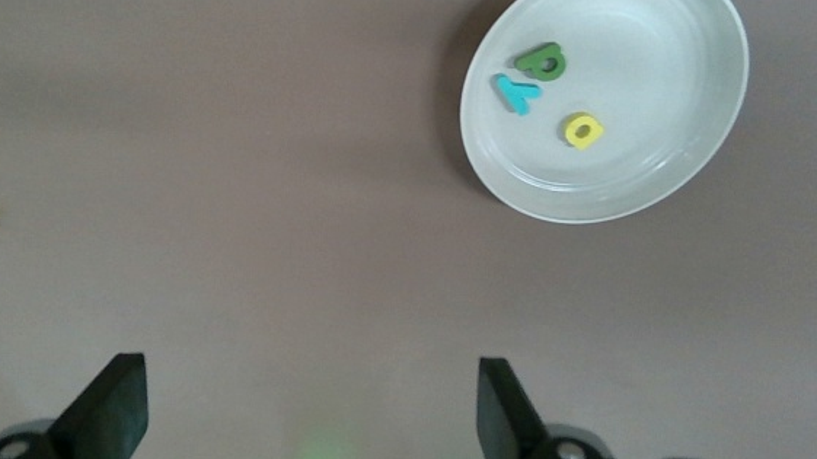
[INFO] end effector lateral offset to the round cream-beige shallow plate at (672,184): Right 25.3 centimetres
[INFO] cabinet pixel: No cabinet in this image
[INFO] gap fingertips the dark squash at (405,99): Not in view
